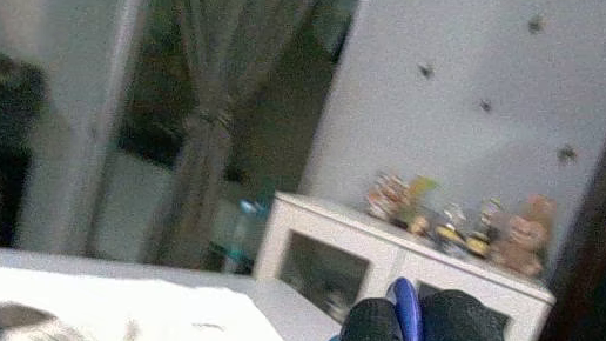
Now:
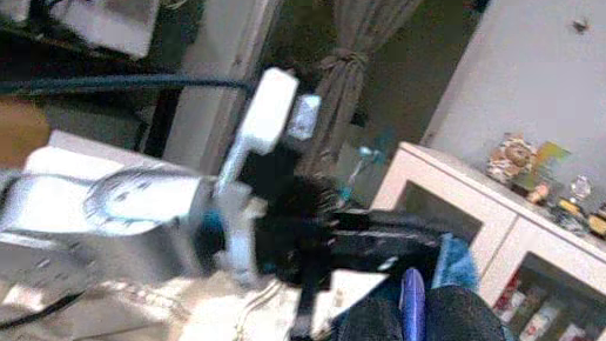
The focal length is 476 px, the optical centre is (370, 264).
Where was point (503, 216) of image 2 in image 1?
[389, 252]
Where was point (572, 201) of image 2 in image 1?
[449, 227]
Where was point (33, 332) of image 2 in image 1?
out of view
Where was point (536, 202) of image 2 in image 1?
[417, 233]
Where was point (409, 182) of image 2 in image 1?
[293, 232]
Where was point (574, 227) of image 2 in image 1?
[455, 251]
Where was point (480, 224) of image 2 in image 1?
[368, 262]
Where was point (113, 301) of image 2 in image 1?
out of view
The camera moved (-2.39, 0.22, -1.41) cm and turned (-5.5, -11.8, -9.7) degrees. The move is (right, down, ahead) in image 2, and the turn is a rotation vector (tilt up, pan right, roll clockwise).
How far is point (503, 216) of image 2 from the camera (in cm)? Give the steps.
Same point in image 1: (389, 252)
Lens distortion: small
With the camera's turn undone = (389, 252) rotated by (5.5, 11.8, 9.7) degrees = (495, 217)
Shift in x = 495 − 503 = -8 px, too small to triangulate
Depth ≈ 113.5 cm
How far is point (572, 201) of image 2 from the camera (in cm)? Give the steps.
Same point in image 1: (449, 227)
Lens distortion: small
With the camera's turn undone = (449, 227) rotated by (5.5, 11.8, 9.7) degrees = (566, 201)
Shift in x = 566 − 572 = -6 px, too small to triangulate
Depth ≈ 130.9 cm
